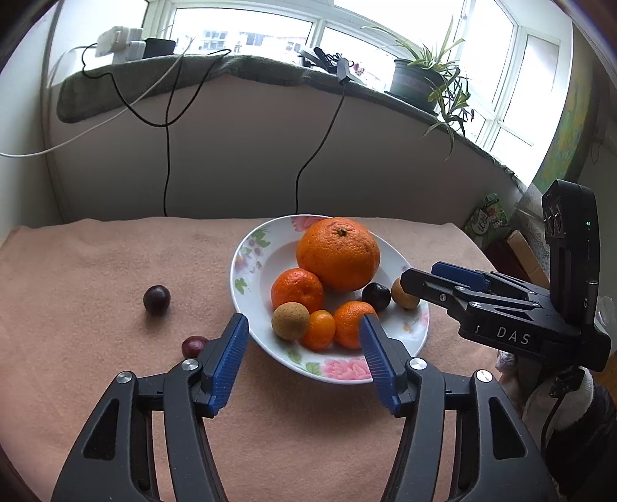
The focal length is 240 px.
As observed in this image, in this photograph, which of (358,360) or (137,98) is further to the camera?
(137,98)

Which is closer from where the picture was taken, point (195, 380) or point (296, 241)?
point (195, 380)

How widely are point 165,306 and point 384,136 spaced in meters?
0.453

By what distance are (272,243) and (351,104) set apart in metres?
0.300

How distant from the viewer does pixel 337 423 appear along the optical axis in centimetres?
13.5

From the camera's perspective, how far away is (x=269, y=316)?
6.69 inches

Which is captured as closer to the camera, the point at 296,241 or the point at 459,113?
the point at 296,241

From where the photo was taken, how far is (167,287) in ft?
0.594

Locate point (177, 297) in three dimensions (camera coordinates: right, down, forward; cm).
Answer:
(-10.7, 3.4, 17.8)

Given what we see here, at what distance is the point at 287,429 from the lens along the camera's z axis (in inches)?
4.94

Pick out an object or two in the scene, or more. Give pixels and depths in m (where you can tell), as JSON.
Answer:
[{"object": "worktop", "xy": [77, 309]}, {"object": "reddish plum", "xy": [194, 346], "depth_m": 0.136}, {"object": "dark plum", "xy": [156, 299], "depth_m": 0.152}, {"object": "flowered plate", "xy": [247, 267], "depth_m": 0.188}, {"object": "tiny orange fruit", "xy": [318, 329], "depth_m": 0.158}, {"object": "mandarin", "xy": [297, 290], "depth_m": 0.169}]

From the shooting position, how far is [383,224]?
348 millimetres

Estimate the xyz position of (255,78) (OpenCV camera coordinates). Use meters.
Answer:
(-0.072, -0.262, 0.271)

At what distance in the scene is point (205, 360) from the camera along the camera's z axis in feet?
0.246

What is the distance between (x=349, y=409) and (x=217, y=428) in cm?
9.3

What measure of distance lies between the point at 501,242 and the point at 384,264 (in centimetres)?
73.9

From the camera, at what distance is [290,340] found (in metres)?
0.154

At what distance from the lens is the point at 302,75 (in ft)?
0.942
